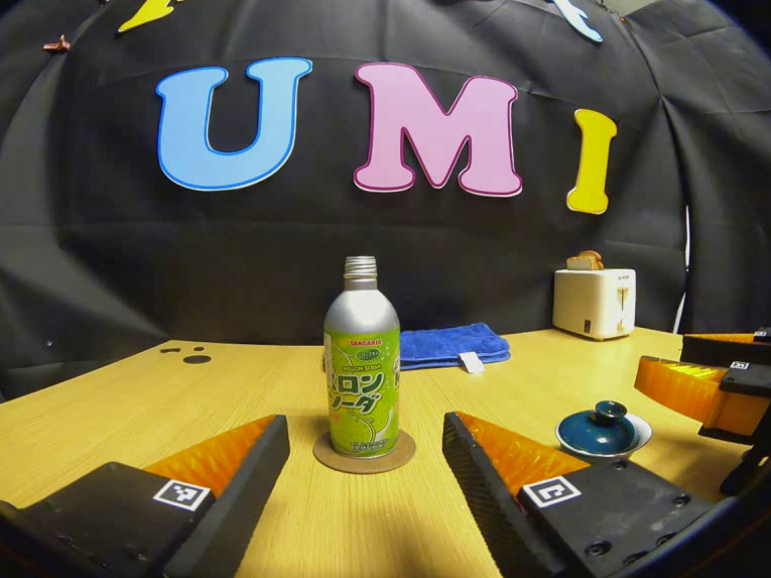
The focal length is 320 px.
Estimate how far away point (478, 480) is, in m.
0.09
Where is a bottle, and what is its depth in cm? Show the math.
Location: (362, 365)
Edge pixels: (323, 359), (399, 362)
Span in the image = sqrt((399 - 323)**2 + (362 - 359)**2) = 76 px
Physical span ~ 6.3 cm
Depth = focal length * physical span / span in the image = 320 * 6.3 / 76 = 26.5 cm
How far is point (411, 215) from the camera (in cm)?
62.5
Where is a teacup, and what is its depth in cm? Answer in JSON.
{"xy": [603, 433], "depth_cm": 15.6}
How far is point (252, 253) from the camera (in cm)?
61.2
